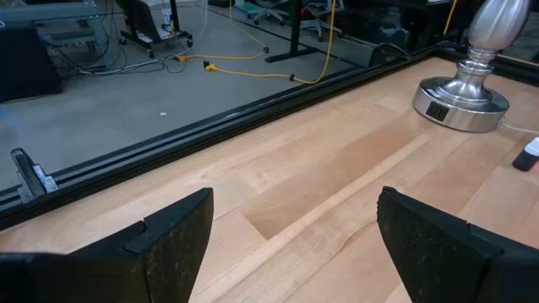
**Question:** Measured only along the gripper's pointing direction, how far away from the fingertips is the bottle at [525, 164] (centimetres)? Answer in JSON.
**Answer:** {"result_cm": 21.2}

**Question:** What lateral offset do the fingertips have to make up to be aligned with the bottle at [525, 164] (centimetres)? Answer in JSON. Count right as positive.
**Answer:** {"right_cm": 30.0}

